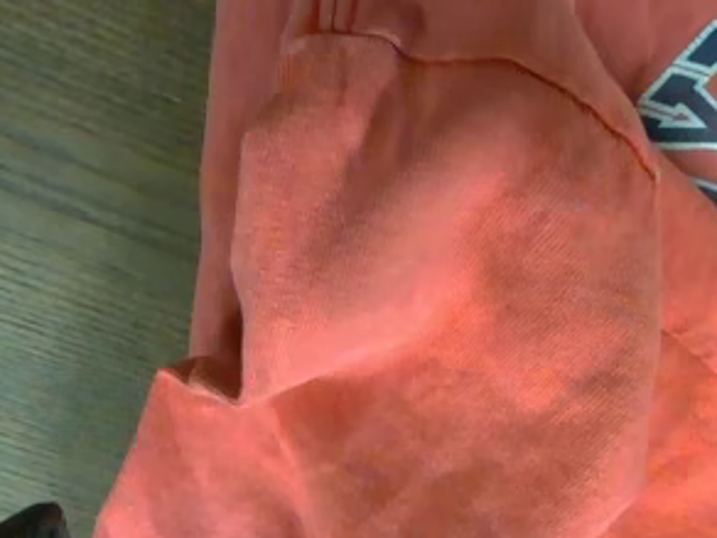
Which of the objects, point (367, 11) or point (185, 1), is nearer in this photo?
point (367, 11)

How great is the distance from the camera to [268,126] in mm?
127

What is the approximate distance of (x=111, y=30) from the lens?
18.2 centimetres

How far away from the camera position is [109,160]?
19.0 cm

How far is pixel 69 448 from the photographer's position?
0.210 m

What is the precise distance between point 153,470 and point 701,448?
125mm

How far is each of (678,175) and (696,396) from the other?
5.2 cm

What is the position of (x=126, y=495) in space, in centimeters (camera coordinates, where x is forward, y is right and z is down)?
(17.4, -4.8, 4.7)

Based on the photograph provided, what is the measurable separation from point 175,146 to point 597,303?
0.104 meters

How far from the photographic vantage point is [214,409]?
0.166 metres

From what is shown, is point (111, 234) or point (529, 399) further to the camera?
point (111, 234)

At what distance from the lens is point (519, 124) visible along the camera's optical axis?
4.78 inches

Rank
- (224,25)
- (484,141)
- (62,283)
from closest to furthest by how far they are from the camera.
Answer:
1. (484,141)
2. (224,25)
3. (62,283)

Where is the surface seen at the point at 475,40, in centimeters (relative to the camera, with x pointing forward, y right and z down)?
(12.3, 1.8, -3.6)

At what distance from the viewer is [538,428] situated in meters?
0.146

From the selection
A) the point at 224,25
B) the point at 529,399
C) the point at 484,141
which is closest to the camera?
the point at 484,141

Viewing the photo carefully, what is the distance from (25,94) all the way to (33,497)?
0.101m

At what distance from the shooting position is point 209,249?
0.609 feet

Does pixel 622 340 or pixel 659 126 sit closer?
pixel 622 340

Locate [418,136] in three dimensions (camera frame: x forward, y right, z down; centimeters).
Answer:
(12.3, 1.0, -2.1)

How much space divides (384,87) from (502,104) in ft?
0.061

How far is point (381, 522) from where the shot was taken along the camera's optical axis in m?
0.161

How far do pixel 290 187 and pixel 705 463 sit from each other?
0.411 feet
